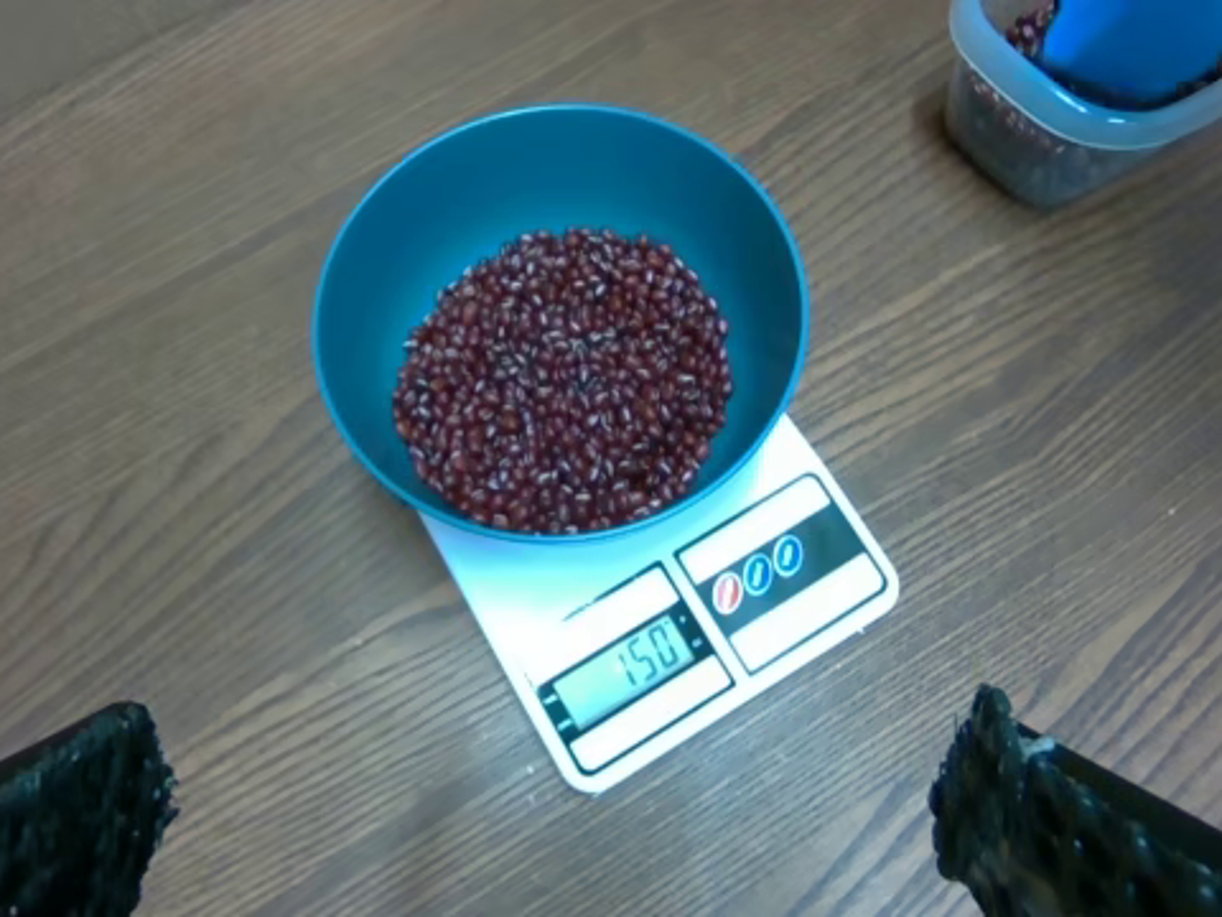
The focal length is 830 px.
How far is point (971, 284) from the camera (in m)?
0.388
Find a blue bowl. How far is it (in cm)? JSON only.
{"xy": [556, 166], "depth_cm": 32.7}
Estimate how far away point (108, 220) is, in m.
0.430
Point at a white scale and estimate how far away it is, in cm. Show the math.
Pixel: (647, 625)
Opposite edges: (503, 661), (829, 473)
Apparent size = √((829 - 503)² + (661 - 473)²) = 376 px
True size ≈ 15.1 cm
Depth = focal length · true size / apparent size = 830 · 15.1 / 376 = 33.3 cm
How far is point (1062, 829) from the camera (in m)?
0.076
